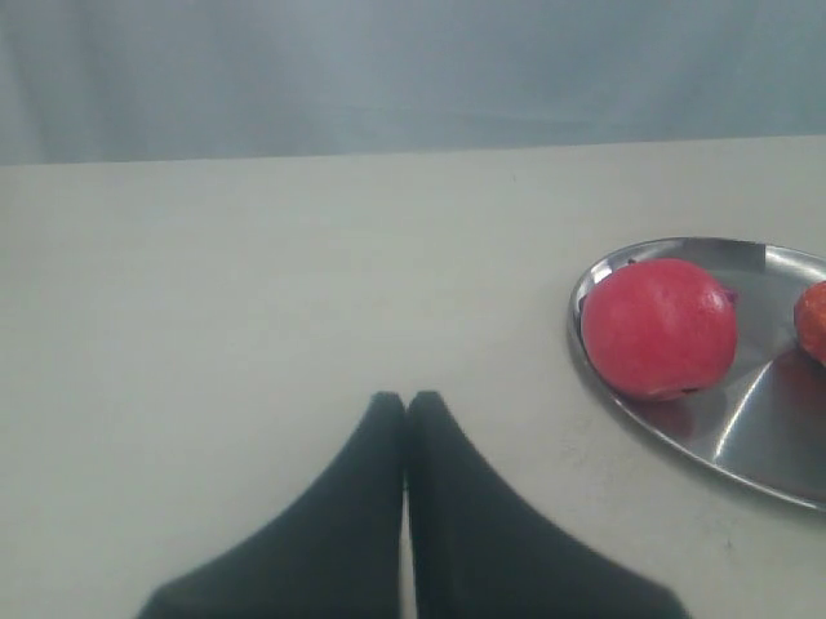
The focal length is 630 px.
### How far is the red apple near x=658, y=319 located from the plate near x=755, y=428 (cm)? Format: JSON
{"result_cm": 8.6}

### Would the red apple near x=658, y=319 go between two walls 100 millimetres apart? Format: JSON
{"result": true}

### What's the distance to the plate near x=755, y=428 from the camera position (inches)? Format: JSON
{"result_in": 13.4}

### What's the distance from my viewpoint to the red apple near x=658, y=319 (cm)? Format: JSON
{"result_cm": 32.0}

